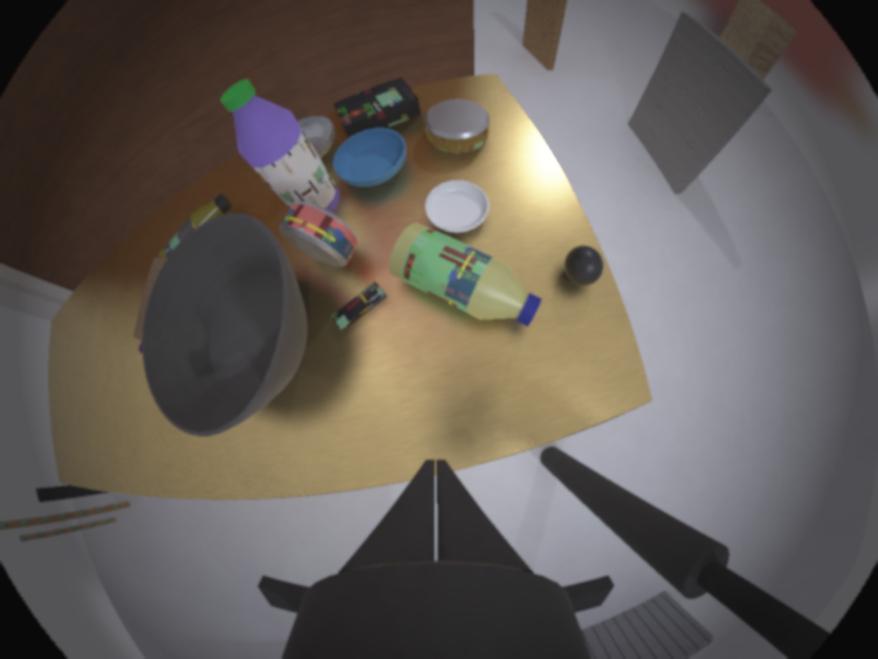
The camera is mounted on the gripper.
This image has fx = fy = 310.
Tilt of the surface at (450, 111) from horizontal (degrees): 0
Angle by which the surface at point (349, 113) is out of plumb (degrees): 90
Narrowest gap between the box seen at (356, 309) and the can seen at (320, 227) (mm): 34
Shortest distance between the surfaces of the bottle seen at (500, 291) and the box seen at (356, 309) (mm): 20
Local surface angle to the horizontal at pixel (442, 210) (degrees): 1
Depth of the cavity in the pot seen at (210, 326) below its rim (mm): 93
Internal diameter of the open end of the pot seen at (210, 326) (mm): 222
